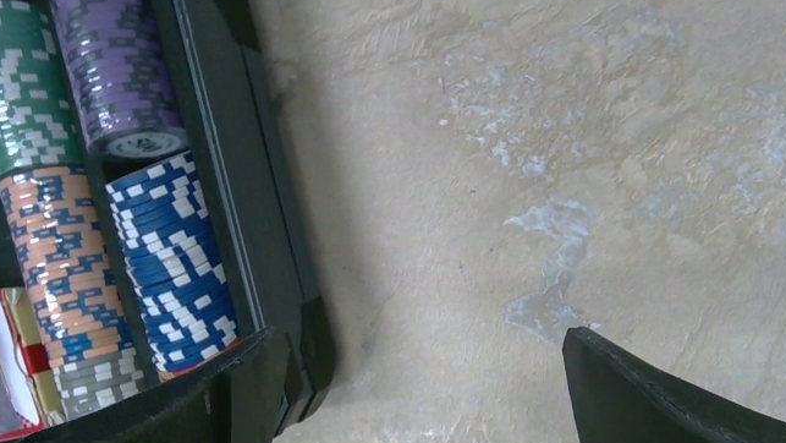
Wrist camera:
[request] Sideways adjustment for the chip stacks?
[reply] 0.095 metres left
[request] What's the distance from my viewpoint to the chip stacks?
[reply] 0.193 metres
